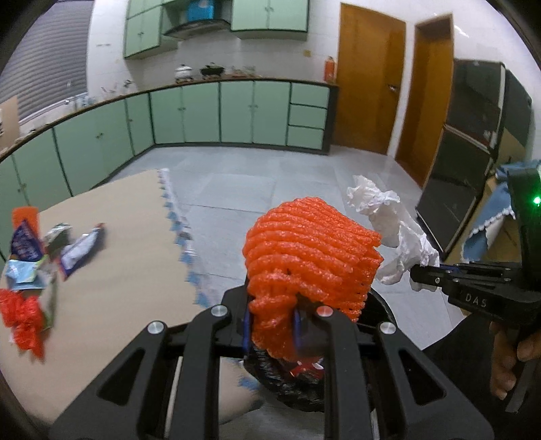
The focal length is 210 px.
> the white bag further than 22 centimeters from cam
No
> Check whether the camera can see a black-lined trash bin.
Yes
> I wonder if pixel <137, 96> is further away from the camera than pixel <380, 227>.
Yes
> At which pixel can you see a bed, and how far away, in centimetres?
This image doesn't seem to have a bed in it.
